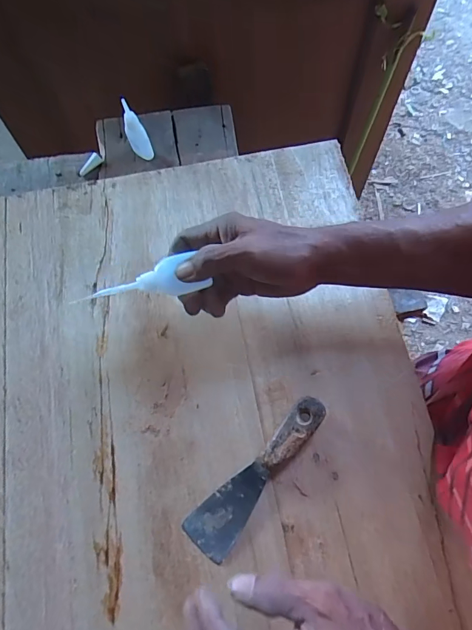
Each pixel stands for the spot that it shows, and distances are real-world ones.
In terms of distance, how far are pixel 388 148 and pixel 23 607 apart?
1736mm

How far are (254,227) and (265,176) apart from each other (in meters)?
0.178

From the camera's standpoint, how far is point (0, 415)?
1.319 feet

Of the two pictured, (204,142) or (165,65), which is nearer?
(204,142)

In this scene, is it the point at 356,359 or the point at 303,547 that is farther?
the point at 356,359

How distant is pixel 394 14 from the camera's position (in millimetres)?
892

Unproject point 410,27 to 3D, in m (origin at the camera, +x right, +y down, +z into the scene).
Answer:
(0.367, -0.606, 0.849)

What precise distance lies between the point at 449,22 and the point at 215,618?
2.509 meters

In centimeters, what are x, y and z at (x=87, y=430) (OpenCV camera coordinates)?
(-14.6, 11.3, 39.5)

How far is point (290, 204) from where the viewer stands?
0.473m

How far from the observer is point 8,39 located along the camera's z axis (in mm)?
904

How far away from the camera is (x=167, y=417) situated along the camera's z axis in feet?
1.296

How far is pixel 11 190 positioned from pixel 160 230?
0.231 m

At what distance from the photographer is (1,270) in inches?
17.93

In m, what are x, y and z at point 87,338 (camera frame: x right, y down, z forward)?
(-0.157, 0.025, 0.425)

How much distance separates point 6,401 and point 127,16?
86.7 cm

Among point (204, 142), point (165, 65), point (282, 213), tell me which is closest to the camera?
point (282, 213)

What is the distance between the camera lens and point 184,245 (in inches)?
14.53

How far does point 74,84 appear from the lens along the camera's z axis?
103.5 cm

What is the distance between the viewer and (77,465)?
38.5cm

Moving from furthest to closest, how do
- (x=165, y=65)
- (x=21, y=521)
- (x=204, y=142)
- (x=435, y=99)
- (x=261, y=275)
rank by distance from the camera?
(x=435, y=99) → (x=165, y=65) → (x=204, y=142) → (x=21, y=521) → (x=261, y=275)

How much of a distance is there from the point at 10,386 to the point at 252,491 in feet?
0.863

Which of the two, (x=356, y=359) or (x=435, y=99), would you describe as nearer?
(x=356, y=359)
